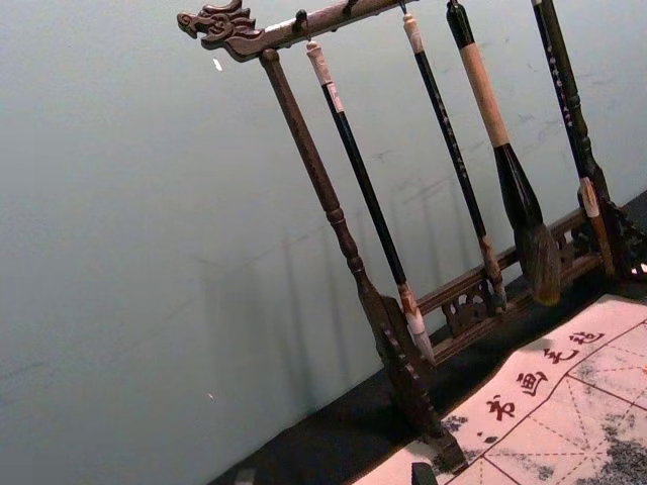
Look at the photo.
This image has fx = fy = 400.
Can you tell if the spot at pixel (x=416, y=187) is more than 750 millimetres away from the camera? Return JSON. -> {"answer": false}
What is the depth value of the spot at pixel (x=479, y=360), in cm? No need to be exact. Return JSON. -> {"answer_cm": 28}
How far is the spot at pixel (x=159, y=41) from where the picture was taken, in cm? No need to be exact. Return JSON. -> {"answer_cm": 31}
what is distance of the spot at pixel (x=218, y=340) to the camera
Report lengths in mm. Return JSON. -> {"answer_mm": 380}
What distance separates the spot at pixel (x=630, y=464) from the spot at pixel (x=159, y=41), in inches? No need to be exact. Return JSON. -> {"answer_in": 16}
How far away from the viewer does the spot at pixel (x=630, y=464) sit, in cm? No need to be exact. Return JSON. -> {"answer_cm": 18}
